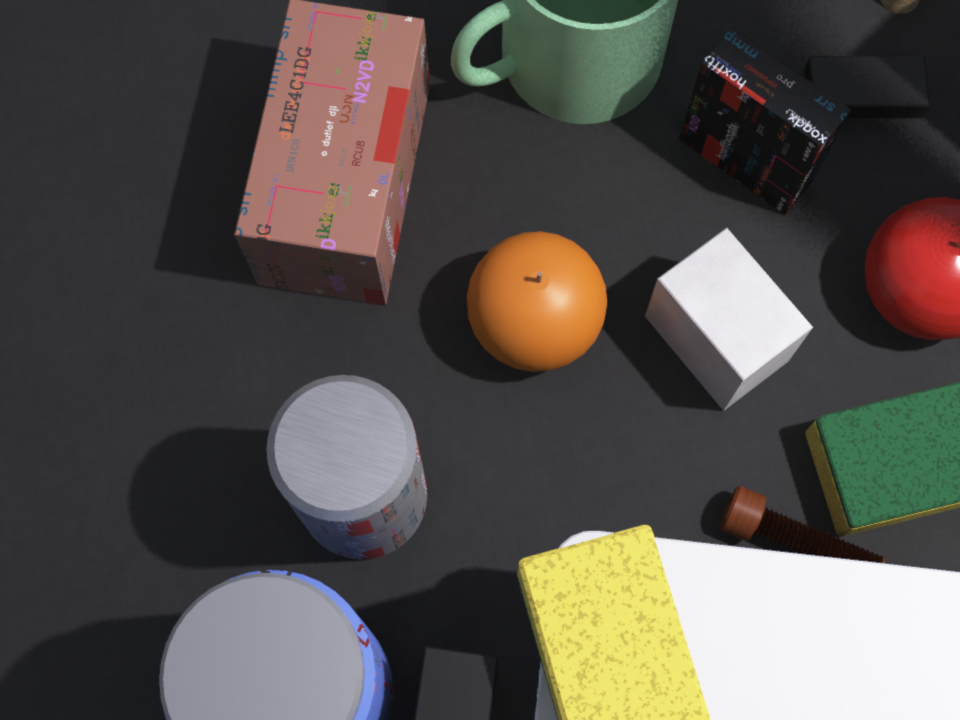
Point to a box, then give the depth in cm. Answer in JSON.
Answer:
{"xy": [335, 152], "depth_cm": 72.0}

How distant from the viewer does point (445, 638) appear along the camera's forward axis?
28.72 inches

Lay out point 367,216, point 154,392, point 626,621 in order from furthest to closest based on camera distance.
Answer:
point 154,392, point 367,216, point 626,621

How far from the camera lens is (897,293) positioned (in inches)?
28.59

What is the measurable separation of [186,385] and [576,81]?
0.857ft

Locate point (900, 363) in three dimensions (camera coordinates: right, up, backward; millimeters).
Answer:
(223, -2, -768)

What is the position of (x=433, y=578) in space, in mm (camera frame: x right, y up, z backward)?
(-24, -112, -738)

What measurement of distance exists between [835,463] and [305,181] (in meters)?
0.299

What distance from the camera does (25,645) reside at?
0.730 m

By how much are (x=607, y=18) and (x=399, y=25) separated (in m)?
0.142

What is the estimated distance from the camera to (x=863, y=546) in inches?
29.17

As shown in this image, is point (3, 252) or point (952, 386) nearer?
point (952, 386)

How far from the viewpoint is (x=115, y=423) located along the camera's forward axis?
2.498 feet

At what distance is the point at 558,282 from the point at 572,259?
0.64 inches

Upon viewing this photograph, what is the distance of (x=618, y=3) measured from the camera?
0.824 meters

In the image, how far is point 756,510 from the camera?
2.367ft

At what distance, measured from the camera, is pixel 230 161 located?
80.3 cm

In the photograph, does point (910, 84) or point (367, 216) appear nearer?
point (367, 216)
